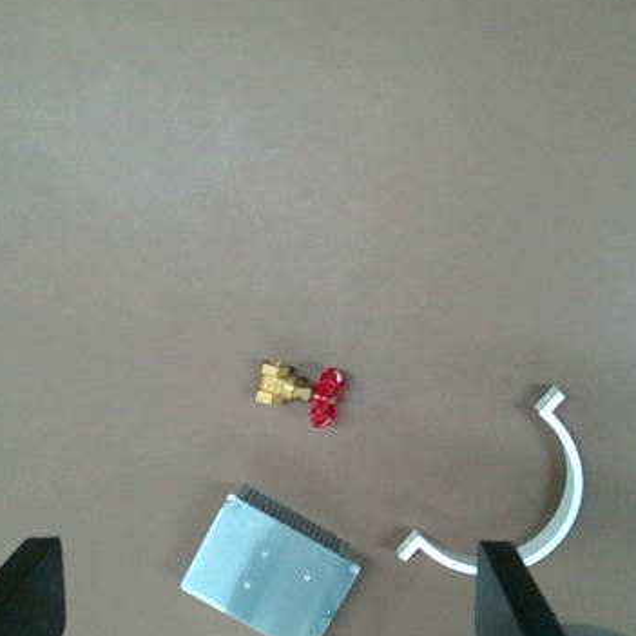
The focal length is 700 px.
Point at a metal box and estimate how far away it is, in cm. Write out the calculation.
Location: (274, 569)
Edges: (207, 532), (337, 607)
Apparent size = √((337 - 207)² + (607 - 532)²) = 150 px
True size ≈ 12.9 cm
Depth = focal length · true size / apparent size = 700 · 12.9 / 150 = 60.2 cm
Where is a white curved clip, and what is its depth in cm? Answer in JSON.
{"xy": [555, 531], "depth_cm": 59.4}
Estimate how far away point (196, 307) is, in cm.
63.3
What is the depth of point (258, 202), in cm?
62.0
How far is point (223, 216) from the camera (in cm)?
62.4
